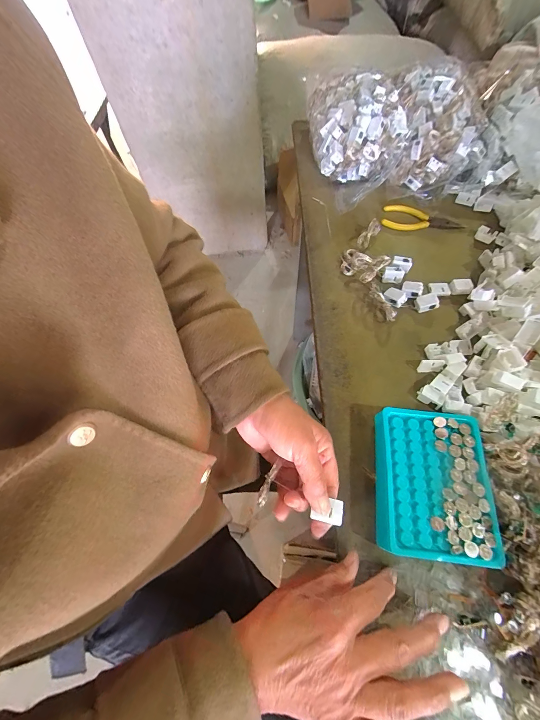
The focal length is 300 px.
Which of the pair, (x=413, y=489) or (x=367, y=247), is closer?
(x=413, y=489)

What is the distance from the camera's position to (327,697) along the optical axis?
210 mm

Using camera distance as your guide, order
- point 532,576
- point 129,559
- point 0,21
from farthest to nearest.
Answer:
point 532,576 → point 129,559 → point 0,21

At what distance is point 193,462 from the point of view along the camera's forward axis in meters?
0.229

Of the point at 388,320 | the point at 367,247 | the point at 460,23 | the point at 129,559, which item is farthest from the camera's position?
the point at 460,23

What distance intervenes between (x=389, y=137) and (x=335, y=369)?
1.182ft

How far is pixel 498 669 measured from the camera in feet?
0.804

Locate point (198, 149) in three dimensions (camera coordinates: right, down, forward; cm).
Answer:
(-22.6, -66.8, 96.0)

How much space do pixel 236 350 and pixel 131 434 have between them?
11.1cm

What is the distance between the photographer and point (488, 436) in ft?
1.014

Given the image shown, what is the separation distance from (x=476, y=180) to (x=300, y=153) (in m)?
0.293

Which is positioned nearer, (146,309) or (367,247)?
(146,309)

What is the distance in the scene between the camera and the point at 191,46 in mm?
747

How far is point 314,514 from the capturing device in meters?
0.258

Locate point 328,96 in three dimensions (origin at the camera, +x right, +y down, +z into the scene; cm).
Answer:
(9.7, -43.5, 49.9)

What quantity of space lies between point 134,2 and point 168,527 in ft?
3.419

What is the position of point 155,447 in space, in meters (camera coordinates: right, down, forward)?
(-0.081, 0.062, 0.214)

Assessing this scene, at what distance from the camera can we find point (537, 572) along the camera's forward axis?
0.804ft

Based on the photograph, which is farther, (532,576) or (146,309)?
(532,576)

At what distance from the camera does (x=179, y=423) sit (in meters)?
0.225

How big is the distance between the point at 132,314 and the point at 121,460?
0.323 feet

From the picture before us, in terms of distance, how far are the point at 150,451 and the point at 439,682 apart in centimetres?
25.7

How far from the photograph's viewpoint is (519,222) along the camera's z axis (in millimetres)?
425
